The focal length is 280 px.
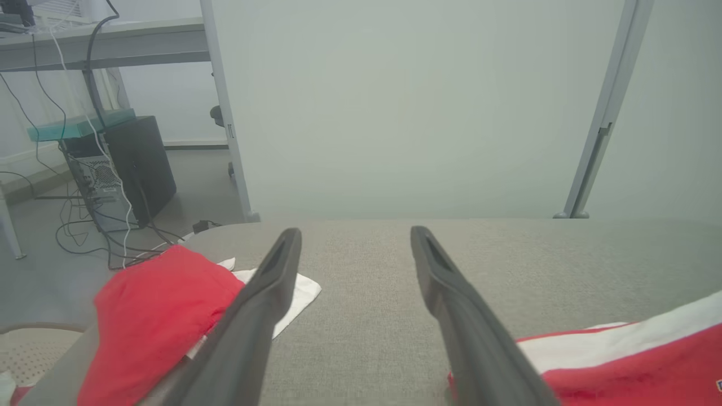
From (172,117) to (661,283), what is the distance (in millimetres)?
3386

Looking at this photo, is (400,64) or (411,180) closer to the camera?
(400,64)

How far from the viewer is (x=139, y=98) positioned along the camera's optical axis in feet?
8.497

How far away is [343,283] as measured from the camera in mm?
354

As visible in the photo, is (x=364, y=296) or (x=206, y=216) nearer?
(x=364, y=296)

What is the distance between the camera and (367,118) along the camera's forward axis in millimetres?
736

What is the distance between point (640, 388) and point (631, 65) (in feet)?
2.681

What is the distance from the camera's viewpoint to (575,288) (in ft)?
1.089

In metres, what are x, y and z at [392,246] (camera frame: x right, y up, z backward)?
(0.048, -0.049, -0.431)

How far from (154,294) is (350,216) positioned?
2.028 feet

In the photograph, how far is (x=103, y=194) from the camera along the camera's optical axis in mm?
1185

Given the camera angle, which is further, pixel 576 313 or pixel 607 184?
pixel 607 184

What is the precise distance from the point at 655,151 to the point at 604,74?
0.968ft

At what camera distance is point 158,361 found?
23.6 cm

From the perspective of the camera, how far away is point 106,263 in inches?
43.00

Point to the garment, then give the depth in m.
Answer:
(609,360), 0.214 m

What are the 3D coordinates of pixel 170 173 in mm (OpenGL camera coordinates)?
(-1152, 249, -1638)

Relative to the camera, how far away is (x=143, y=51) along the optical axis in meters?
0.727
